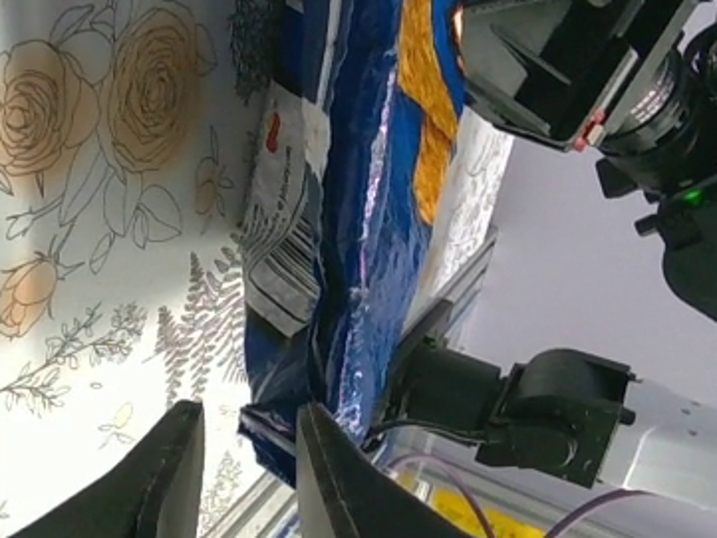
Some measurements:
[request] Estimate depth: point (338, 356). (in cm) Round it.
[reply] I'd say 16 centimeters.
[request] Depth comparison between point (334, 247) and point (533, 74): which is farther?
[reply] Point (533, 74).
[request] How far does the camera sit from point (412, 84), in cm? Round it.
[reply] The depth is 22 centimeters.
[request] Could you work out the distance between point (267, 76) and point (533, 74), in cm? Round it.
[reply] Estimated: 17 centimeters.
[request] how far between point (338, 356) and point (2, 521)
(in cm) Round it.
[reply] Approximately 9 centimeters.
